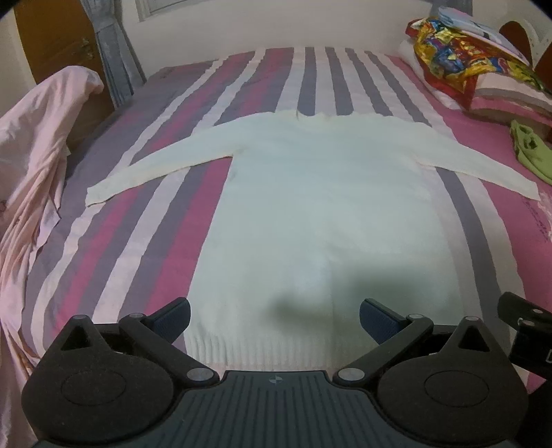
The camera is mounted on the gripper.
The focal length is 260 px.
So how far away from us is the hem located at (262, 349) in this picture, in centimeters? Maybe 27.9 cm.
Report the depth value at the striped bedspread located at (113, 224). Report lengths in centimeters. Close to 43.4 cm.
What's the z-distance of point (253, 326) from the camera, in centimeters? 29.6 cm from the camera.
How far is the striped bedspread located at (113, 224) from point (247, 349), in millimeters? Around 359 mm.
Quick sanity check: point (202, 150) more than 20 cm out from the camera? Yes
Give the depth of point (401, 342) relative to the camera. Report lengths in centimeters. Its depth is about 7.6 cm.
